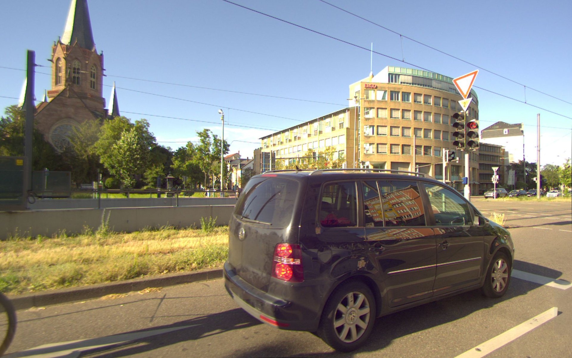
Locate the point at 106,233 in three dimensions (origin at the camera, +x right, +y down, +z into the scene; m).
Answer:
(-4.53, 1.25, 7.31)

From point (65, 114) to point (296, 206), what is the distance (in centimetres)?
9135

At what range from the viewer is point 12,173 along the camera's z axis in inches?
271

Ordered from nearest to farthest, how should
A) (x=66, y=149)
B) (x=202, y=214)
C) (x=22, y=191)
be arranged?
(x=22, y=191), (x=202, y=214), (x=66, y=149)

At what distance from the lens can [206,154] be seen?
54.6 meters

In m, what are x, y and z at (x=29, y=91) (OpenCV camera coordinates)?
(-11.65, -3.87, 13.21)

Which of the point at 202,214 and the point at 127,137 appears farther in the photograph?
the point at 127,137

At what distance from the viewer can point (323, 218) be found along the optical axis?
3101 millimetres

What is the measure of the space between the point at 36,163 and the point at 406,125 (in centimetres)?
7014

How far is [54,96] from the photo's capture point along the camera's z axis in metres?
71.9

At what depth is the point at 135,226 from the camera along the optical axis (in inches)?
323

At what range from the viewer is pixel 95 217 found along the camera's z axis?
771cm

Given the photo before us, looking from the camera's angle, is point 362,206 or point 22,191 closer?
point 362,206

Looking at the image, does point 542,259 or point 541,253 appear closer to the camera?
point 542,259

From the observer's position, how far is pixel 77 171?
183ft

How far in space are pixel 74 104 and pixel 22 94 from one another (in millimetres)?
75592

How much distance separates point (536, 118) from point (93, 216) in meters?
50.7

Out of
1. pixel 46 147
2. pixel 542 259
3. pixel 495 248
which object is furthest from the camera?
pixel 46 147

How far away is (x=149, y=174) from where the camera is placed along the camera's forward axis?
252 ft

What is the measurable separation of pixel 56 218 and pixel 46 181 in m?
8.35

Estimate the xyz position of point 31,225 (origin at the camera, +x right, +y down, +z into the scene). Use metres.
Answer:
(-6.18, 1.02, 7.05)

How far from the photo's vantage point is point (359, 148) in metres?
59.3

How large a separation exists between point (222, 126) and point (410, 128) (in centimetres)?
3978
